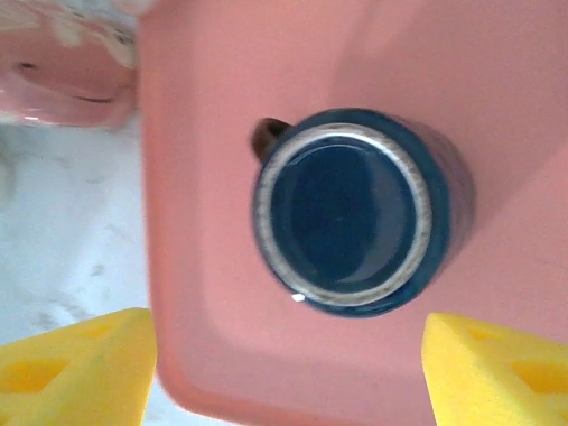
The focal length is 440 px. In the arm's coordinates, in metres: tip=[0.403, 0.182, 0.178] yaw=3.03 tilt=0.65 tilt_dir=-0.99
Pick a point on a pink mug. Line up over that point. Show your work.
Pink mug: at (16, 57)
Spot straight below the gripper: (380, 269)
Gap right in the picture ≈ -0.191 m
Gap up in the picture ≈ 0.099 m
Picture right, in the arm's axes = (cos(yaw), sin(yaw)) = (cos(3.03), sin(3.03)) = (-0.994, 0.111)
Picture up, in the arm's axes = (-sin(yaw), cos(yaw)) = (-0.111, -0.994)
Move = gap right × picture right + gap up × picture up = -0.191 × (-0.994, 0.111) + 0.099 × (-0.111, -0.994) = (0.179, -0.120) m
Goal = tip + move = (0.403, 0.182) + (0.179, -0.120) = (0.582, 0.062) m
Distance to move = √(0.179² + (-0.120)²) = 0.216 m
Lined up before moving (within 0.02 m)? 0.216 ≥ 0.02, so no
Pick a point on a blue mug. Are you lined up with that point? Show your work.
Blue mug: at (365, 196)
Spot straight below the gripper: (380, 269)
Gap right in the picture ≈ -0.006 m
Gap up in the picture ≈ 0.027 m
Picture right, in the arm's axes = (cos(yaw), sin(yaw)) = (cos(3.03), sin(3.03)) = (-0.994, 0.111)
Picture up, in the arm's axes = (-sin(yaw), cos(yaw)) = (-0.111, -0.994)
Move = gap right × picture right + gap up × picture up = -0.006 × (-0.994, 0.111) + 0.027 × (-0.111, -0.994) = (0.003, -0.028) m
Goal = tip + move = (0.403, 0.182) + (0.003, -0.028) = (0.406, 0.154) m
Distance to move = √(0.003² + (-0.028)²) = 0.028 m
Lined up (within 0.02 m)? 0.028 ≥ 0.02, so no
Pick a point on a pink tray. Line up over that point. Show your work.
Pink tray: at (452, 28)
Spot straight below the gripper: (380, 269)
Gap right in the picture ≈ 0.018 m
Gap up in the picture ≈ 0.114 m
Picture right, in the arm's axes = (cos(yaw), sin(yaw)) = (cos(3.03), sin(3.03)) = (-0.994, 0.111)
Picture up, in the arm's axes = (-sin(yaw), cos(yaw)) = (-0.111, -0.994)
Move = gap right × picture right + gap up × picture up = 0.018 × (-0.994, 0.111) + 0.114 × (-0.111, -0.994) = (-0.031, -0.111) m
Goal = tip + move = (0.403, 0.182) + (-0.031, -0.111) = (0.372, 0.071) m
Distance to move = √((-0.031)² + (-0.111)²) = 0.115 m
Lined up before moving (within 0.02 m)? 0.115 ≥ 0.02, so no
